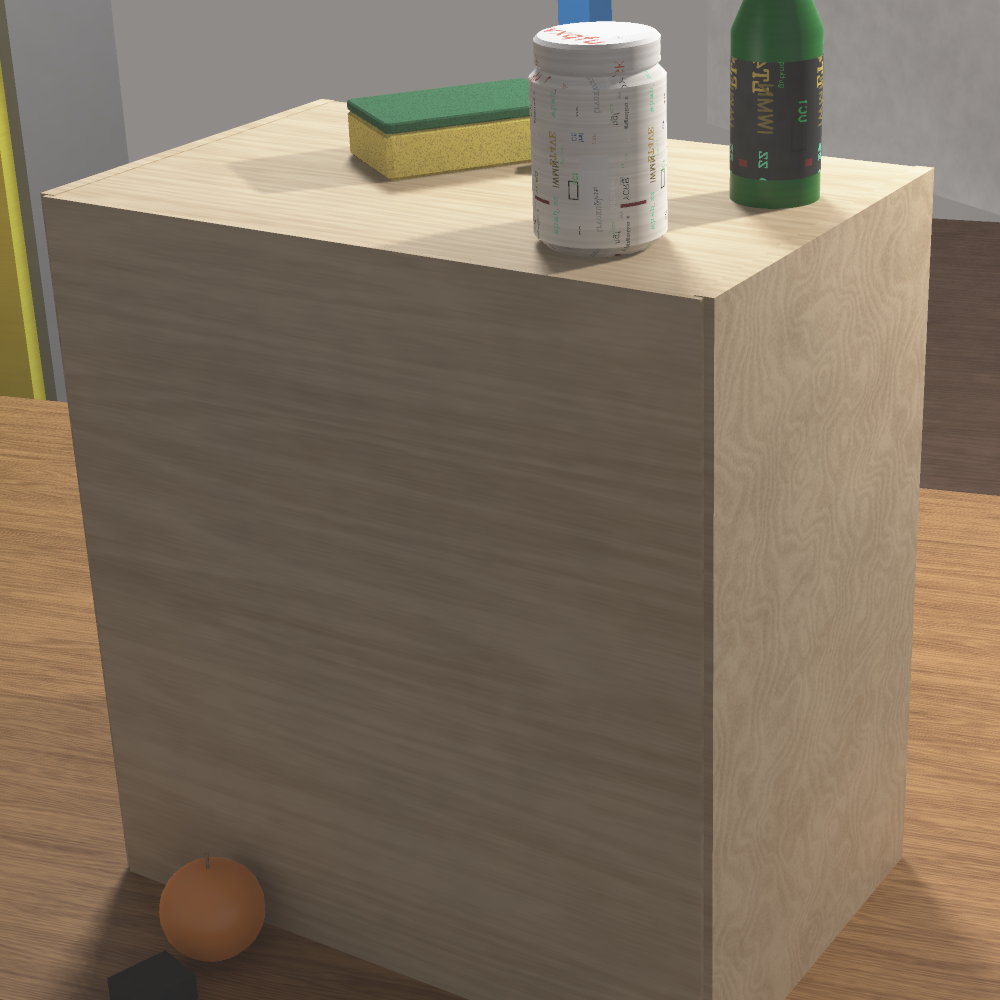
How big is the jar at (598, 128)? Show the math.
True size ≈ 11.3 cm
Edges: (598, 22), (598, 256)
Size in pixels = 256 − 22 = 234 px
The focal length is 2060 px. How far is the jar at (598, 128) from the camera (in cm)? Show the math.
Depth = focal length × true size / size in pixels = 2060 × 11.3 / 234 = 99.5 cm
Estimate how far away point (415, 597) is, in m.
1.102
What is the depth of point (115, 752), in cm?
129.2
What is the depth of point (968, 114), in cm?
561.5
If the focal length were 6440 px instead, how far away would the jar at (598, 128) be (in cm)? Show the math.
Depth = focal length × true size / size in pixels = 6440 × 11.3 / 234 = 311.0 cm
